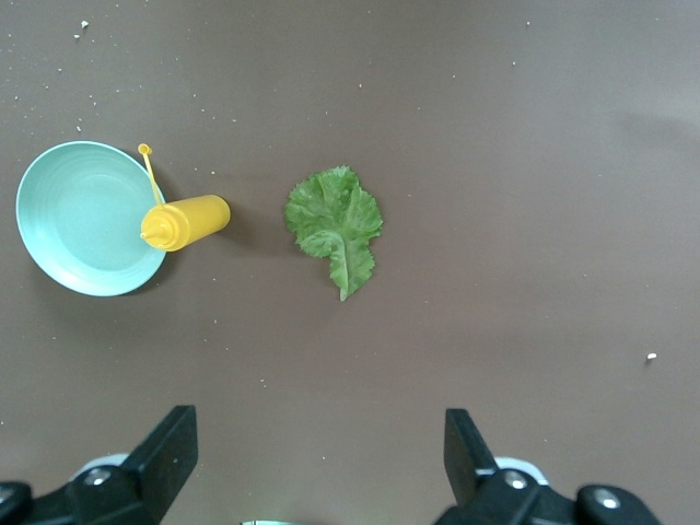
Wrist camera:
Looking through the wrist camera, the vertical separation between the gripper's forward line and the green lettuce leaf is 67 mm up.
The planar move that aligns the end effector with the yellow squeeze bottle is 152 mm left and 71 mm up.
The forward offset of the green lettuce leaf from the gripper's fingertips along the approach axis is 389 mm.
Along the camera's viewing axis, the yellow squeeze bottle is 419 mm out.
